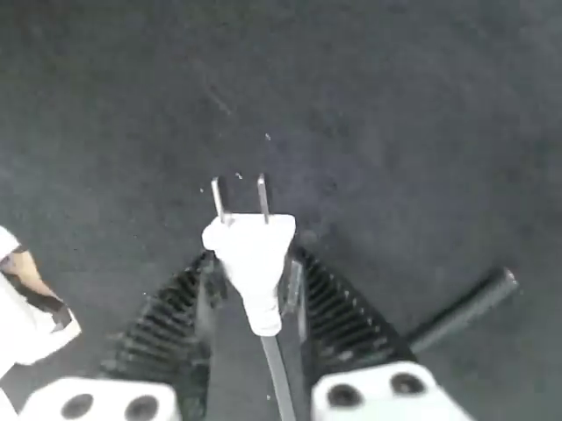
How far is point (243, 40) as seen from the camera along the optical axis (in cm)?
12.2

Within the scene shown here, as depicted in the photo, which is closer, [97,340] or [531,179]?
[531,179]

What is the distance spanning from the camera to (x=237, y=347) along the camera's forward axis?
0.193 metres

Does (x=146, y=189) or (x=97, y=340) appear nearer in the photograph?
(x=146, y=189)

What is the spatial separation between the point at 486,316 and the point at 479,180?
0.055 metres

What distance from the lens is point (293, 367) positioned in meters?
0.190

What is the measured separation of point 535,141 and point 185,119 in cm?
11.1

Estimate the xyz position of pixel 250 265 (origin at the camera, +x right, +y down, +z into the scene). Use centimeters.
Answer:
(-1.2, 1.7, 12.1)

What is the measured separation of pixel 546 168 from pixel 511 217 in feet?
0.059

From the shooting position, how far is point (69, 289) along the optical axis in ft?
0.668

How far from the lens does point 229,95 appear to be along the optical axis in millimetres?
131

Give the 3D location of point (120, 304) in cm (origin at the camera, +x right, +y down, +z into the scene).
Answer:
(-8.5, 4.7, 20.0)

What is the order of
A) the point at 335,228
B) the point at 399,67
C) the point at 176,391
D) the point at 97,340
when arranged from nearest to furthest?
the point at 176,391 < the point at 399,67 < the point at 335,228 < the point at 97,340

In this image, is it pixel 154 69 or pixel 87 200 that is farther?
pixel 87 200

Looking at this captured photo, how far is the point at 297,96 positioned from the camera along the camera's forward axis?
126 millimetres

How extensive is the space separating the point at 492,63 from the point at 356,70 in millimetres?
37

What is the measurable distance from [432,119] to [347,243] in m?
0.053

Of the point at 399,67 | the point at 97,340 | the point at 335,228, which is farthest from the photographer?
the point at 97,340

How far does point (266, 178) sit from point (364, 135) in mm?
38

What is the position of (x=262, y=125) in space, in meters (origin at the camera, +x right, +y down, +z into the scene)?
(-0.009, -0.029, 0.134)

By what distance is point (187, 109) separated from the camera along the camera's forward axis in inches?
5.40

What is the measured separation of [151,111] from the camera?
141mm

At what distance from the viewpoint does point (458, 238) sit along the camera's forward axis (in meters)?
0.136
